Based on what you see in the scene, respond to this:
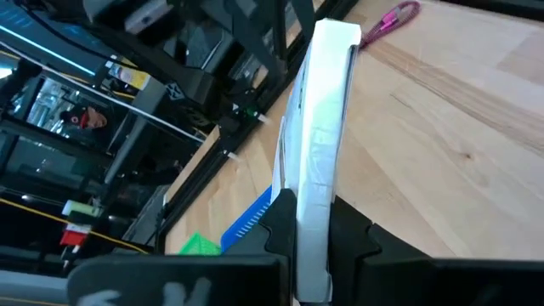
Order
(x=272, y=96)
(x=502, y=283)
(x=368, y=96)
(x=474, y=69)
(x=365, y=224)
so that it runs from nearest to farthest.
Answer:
(x=502, y=283) < (x=365, y=224) < (x=474, y=69) < (x=368, y=96) < (x=272, y=96)

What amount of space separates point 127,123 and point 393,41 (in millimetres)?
948

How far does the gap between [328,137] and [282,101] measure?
46.4 centimetres

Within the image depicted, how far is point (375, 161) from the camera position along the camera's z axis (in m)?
0.314

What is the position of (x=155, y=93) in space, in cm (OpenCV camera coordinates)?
(-40.8, -21.2, 93.8)

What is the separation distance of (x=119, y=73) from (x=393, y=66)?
1140mm

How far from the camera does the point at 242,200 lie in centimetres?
49.7

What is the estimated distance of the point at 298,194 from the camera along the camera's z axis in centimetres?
8.1

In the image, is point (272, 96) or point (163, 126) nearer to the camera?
point (272, 96)

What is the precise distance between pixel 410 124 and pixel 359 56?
164 millimetres

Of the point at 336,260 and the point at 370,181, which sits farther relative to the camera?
the point at 370,181

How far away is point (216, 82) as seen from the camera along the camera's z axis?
0.527 metres

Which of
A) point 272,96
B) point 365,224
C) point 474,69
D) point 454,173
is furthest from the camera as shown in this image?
point 272,96

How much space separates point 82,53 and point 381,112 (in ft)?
2.433

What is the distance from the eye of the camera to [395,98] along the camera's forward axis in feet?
1.079

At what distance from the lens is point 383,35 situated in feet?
1.283

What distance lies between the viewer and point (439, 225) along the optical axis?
23.5 centimetres

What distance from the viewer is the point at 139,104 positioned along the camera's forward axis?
3.451 feet

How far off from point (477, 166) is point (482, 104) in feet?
0.203

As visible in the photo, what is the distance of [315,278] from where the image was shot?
0.079 metres

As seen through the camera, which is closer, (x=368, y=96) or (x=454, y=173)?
(x=454, y=173)

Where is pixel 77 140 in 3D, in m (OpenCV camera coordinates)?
(-0.705, -0.055, 0.977)

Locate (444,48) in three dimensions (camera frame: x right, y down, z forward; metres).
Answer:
(0.191, -0.121, 0.305)
